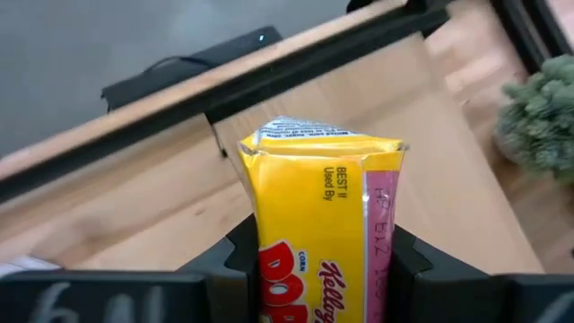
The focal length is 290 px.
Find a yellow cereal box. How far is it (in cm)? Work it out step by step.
Position in the image: (324, 169)
Edge pixels: (257, 219), (393, 219)
Apparent span = 393 − 257 = 136 px
Actual span ≈ 3.1 cm
Depth = focal length × actual span / apparent span = 290 × 3.1 / 136 = 6.6 cm
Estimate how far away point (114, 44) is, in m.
1.163
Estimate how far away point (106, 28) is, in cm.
116.3
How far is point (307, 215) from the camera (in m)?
0.065
